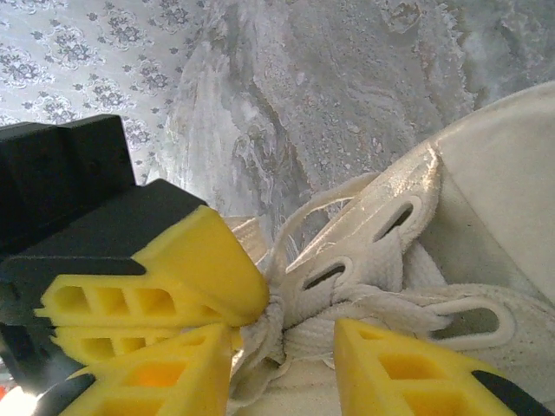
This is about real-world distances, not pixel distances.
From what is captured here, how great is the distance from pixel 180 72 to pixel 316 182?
0.506m

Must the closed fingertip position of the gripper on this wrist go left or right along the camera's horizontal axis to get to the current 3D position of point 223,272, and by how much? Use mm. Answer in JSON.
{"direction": "left", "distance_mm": 18}

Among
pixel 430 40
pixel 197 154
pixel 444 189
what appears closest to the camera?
pixel 444 189

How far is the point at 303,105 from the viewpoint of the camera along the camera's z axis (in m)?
0.256

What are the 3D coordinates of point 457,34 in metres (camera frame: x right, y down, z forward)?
(0.085, -0.083, 0.159)

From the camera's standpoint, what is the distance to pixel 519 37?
0.446ft

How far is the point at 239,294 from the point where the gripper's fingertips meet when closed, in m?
0.018

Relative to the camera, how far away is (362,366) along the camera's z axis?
6.6 centimetres

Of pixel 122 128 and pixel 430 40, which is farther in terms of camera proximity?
pixel 430 40

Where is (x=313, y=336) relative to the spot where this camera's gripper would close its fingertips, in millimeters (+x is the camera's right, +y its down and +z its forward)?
(10, 6, 14)

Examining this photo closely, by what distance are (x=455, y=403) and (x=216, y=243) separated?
0.237ft

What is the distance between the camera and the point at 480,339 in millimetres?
82

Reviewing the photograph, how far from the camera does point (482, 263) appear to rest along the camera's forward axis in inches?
3.43

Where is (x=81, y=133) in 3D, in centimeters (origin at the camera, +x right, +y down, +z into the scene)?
(-7.2, -2.7, 12.2)

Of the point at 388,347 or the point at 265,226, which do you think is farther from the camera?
the point at 265,226

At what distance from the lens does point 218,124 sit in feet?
1.295

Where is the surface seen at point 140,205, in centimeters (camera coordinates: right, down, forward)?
(-4.7, -0.1, 11.5)

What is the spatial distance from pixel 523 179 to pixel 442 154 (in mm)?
26

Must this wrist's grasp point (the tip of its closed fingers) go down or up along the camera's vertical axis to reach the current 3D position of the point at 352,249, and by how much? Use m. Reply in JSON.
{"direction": "up", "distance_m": 0.021}

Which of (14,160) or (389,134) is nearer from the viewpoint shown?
(14,160)

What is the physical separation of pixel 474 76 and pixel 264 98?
0.195 meters

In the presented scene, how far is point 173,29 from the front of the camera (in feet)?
1.903

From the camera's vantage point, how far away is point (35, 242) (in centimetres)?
10.7

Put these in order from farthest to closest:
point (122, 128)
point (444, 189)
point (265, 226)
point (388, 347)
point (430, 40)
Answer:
1. point (265, 226)
2. point (430, 40)
3. point (122, 128)
4. point (444, 189)
5. point (388, 347)

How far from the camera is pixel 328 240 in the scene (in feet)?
0.462

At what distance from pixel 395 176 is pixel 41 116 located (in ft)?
2.163

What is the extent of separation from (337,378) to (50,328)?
0.089 metres
